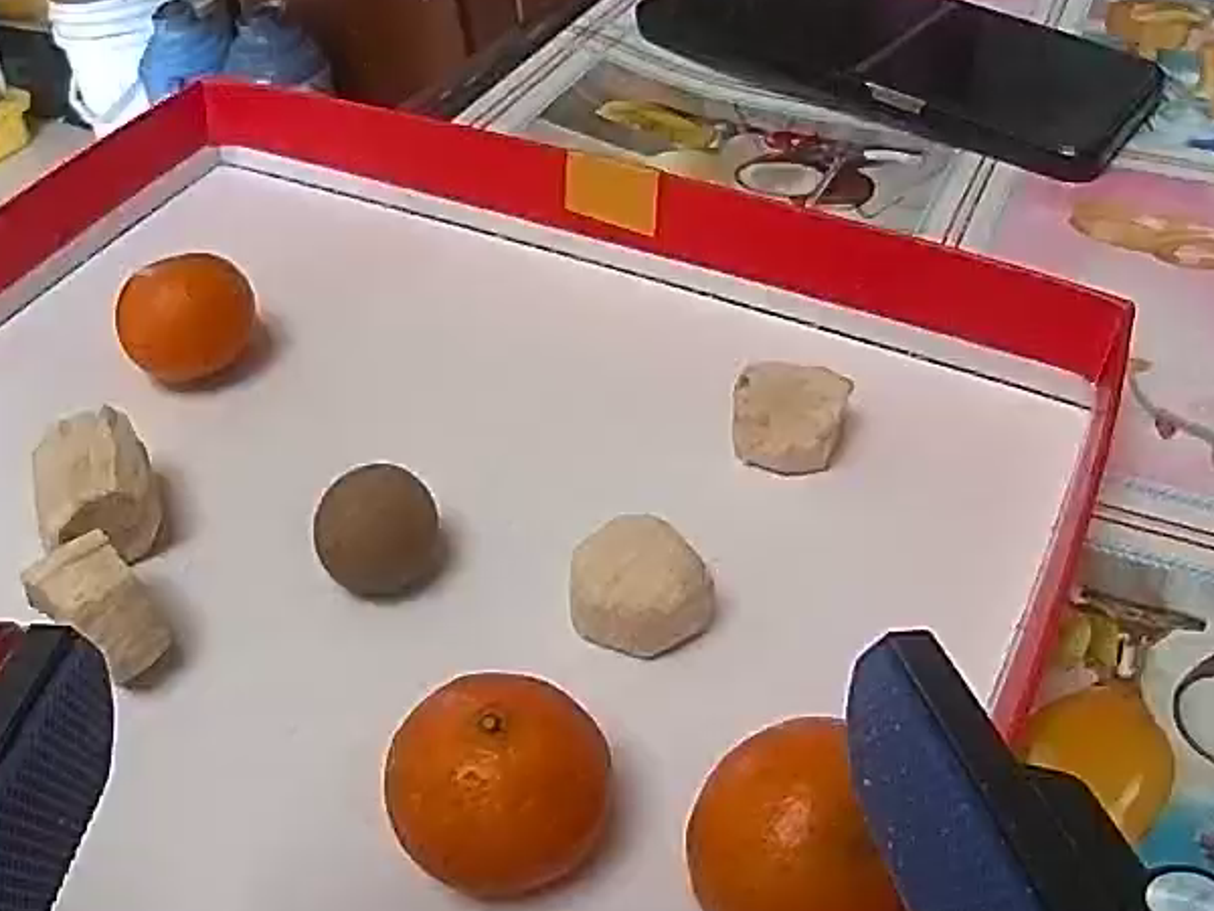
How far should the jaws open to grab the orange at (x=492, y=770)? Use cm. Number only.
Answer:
3.1
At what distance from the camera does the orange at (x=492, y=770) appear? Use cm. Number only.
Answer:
16.1
